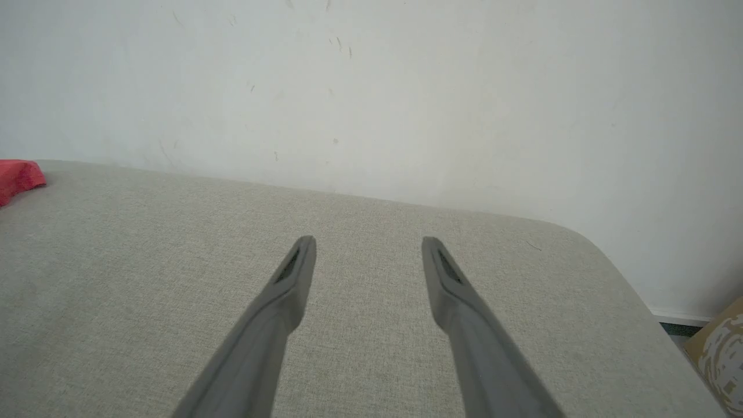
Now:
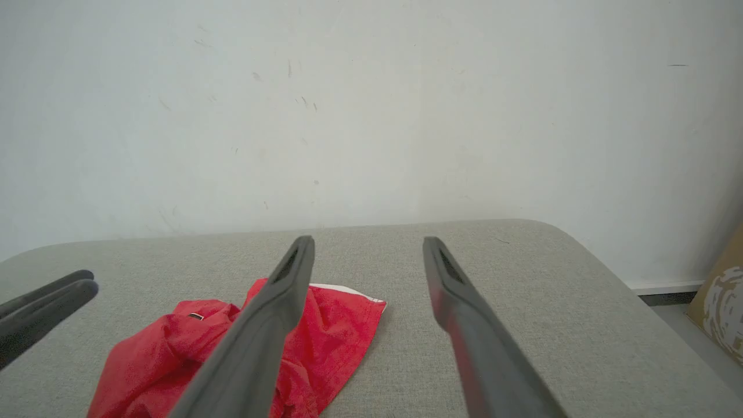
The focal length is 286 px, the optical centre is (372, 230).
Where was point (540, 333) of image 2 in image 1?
[570, 364]
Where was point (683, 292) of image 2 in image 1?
[688, 325]
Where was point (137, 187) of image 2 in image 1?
[137, 110]
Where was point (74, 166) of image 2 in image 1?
[70, 75]
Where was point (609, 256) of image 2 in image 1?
[626, 277]
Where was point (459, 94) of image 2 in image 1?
[519, 68]
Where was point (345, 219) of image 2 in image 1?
[359, 187]
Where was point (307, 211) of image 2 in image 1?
[321, 171]
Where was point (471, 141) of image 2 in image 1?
[519, 126]
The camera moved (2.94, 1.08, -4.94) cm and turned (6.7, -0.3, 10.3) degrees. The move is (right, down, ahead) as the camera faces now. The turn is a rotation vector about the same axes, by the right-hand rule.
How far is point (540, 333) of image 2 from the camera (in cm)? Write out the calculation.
In image 1: (570, 364)
Lens distortion: small
Without the rotation = (570, 364) rotated by (-6.7, 0.3, -10.3) degrees = (609, 366)
Disparity in x = 609 - 540 = 69 px
Pixels from centre = 609 - 372 = 237 px
Depth = (focal length · move right - pixels from centre · move ahead) / disparity = (286 · 2.94 - 237 · (-4.94)) / 69 = (840.84 - (-1170.78)) / 69 = 2011.62 / 69 = 29.2 cm
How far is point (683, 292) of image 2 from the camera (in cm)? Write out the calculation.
In image 1: (688, 325)
Lens distortion: too large to triangulate
Depth by eye ≈ 68.5 cm
